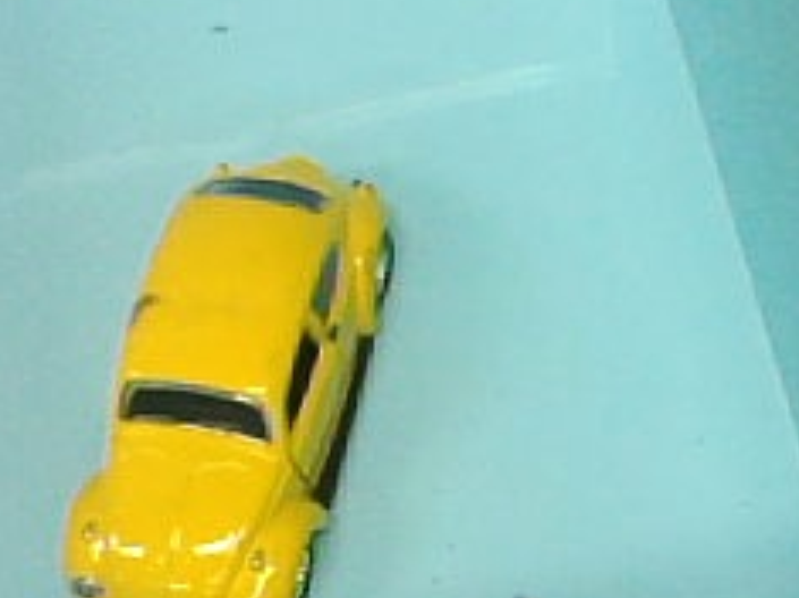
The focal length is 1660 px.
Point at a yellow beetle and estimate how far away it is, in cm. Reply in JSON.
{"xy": [192, 538], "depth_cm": 31.0}
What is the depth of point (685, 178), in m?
0.367
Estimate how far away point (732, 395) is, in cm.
34.2
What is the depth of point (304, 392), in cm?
32.0
